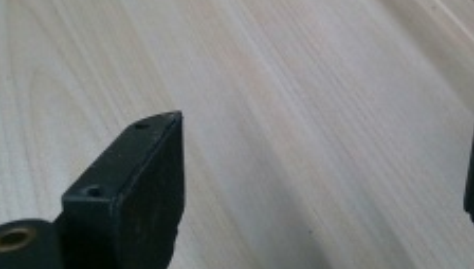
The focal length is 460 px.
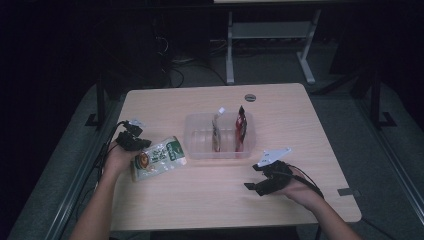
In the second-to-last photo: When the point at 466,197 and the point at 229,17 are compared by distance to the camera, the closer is the point at 466,197.
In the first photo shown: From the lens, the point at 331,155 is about 145 mm away.
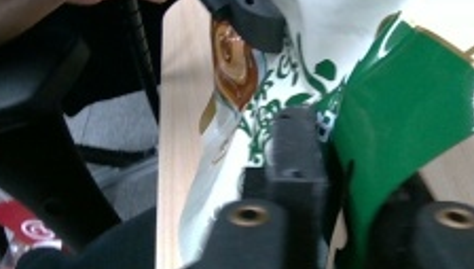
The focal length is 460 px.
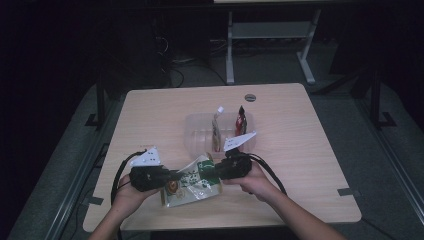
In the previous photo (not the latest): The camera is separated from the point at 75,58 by 336 mm.
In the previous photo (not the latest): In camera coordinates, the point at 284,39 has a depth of 145 mm.
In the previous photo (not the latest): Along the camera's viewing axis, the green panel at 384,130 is 80 mm out.
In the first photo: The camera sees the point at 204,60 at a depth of 165 mm.
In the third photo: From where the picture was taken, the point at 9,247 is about 1271 mm away.
